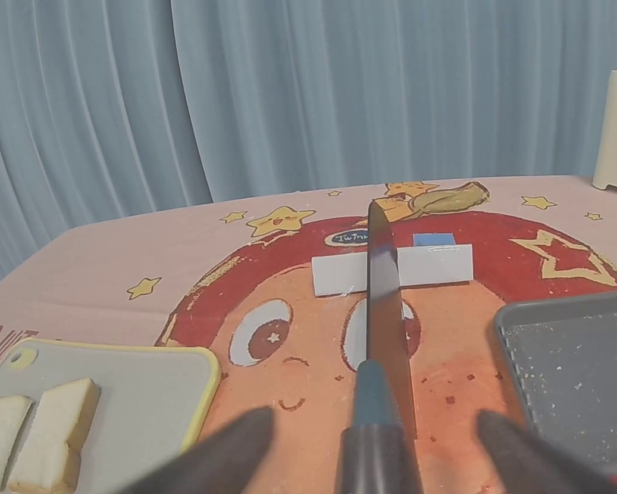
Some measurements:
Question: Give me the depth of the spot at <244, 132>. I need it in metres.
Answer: Looks like 0.94 metres.

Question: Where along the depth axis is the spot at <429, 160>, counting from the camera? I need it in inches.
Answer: Roughly 33 inches from the viewpoint.

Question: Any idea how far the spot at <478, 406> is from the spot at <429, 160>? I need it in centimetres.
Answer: They're about 85 centimetres apart.

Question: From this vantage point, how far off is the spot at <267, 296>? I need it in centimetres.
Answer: Approximately 24 centimetres.

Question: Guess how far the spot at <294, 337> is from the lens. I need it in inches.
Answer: About 8 inches from the camera.

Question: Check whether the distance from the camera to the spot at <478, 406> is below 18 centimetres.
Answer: yes

